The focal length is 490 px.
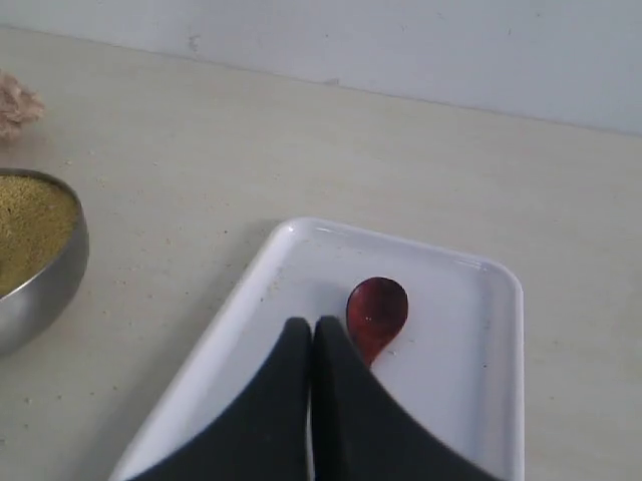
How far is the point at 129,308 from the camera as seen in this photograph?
1.138ft

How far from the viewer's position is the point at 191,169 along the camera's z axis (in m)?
0.498

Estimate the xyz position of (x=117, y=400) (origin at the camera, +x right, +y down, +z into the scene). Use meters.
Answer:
(-0.117, 0.105, 0.289)

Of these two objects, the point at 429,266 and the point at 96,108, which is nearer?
the point at 429,266

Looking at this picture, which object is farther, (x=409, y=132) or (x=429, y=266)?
(x=409, y=132)

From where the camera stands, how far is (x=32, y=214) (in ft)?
1.072

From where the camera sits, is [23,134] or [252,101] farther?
[252,101]

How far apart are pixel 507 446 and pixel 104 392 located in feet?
0.755

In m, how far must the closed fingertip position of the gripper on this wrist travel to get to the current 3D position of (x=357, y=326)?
0.212

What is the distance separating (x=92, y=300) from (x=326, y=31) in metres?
0.449

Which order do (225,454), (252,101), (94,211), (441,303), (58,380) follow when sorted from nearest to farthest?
(225,454) < (58,380) < (441,303) < (94,211) < (252,101)

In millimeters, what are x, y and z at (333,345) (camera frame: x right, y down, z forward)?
(3, 25, 100)

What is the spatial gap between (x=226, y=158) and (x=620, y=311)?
376mm

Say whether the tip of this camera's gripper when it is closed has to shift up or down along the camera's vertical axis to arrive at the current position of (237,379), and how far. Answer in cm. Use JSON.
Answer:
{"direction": "down", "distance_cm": 6.5}

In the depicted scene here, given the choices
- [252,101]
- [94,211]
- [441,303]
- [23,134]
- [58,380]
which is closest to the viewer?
[58,380]

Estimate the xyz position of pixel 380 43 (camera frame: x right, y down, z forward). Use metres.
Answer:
(0.077, -0.223, 0.628)

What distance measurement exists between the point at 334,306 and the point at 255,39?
457mm

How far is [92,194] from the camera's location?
0.457 meters

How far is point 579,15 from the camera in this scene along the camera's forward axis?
53.9 centimetres

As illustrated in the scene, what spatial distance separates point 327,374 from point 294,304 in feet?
0.873

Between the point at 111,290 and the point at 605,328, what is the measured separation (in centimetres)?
35.0

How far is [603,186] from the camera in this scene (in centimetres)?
49.8

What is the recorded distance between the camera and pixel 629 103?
22.86 inches

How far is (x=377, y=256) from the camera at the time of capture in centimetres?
39.9

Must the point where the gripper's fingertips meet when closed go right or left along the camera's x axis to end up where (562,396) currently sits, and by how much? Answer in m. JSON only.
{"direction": "right", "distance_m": 0.147}

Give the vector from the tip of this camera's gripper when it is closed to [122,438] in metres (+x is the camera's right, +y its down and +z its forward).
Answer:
(-0.106, 0.087, 0.150)

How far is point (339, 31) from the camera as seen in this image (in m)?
0.635
